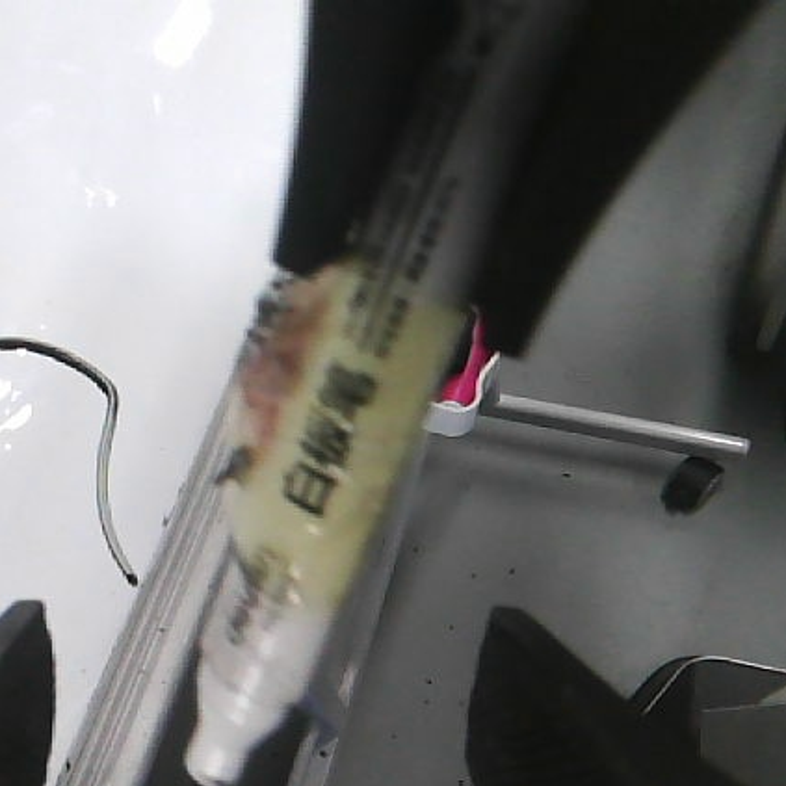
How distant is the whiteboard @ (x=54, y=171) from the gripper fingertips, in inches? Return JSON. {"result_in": 7}
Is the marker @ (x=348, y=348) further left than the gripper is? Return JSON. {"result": false}
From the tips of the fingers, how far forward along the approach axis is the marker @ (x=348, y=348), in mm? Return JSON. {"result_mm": 7}
